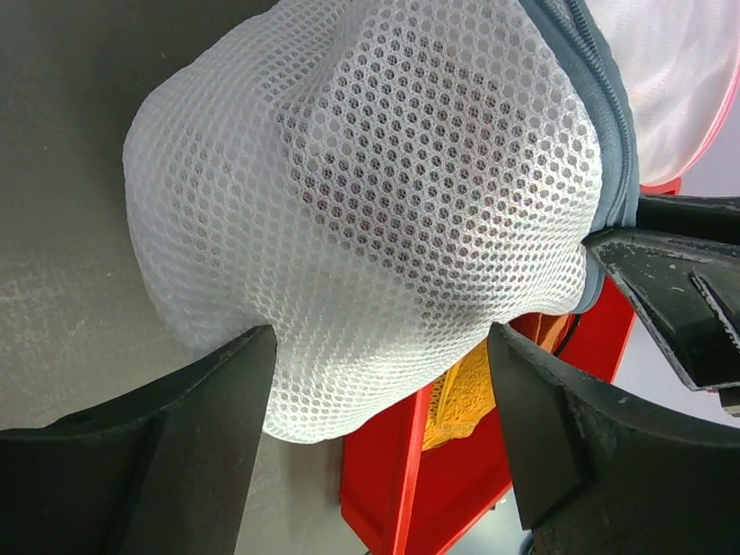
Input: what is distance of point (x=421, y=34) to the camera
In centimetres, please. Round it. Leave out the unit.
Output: 12
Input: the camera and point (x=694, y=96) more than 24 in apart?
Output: no
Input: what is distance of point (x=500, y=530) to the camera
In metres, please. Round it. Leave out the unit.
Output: 0.76
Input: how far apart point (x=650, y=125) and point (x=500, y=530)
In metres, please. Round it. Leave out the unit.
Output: 0.69
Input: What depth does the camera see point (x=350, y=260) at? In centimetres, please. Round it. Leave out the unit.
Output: 13
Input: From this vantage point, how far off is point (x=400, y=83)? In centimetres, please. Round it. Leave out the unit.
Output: 12
